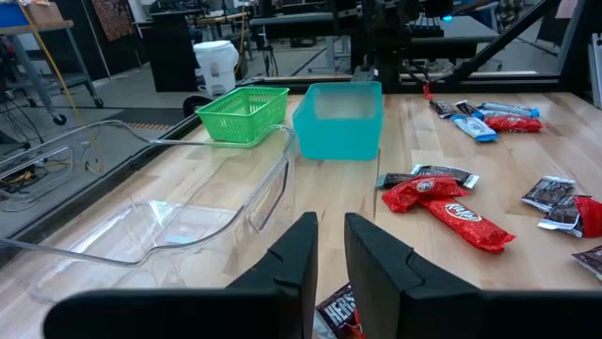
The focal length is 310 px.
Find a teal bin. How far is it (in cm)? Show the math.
Position in the image: (331, 136)
Edges: (293, 121), (382, 121)
Size in the image = 382 - 293 = 89 px
Actual size ≈ 11.7 cm
Depth = focal length * actual size / size in the image = 310 * 11.7 / 89 = 40.8 cm
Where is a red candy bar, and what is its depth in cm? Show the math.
Position in the image: (477, 230)
Edges: (428, 200), (503, 246)
Size in the image = sqrt((503 - 428)^2 + (246 - 200)^2) = 88 px
Actual size ≈ 8.0 cm
Depth = focal length * actual size / size in the image = 310 * 8.0 / 88 = 28.2 cm
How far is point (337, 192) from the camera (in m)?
0.372
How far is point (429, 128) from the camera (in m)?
0.507
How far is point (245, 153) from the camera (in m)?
0.486
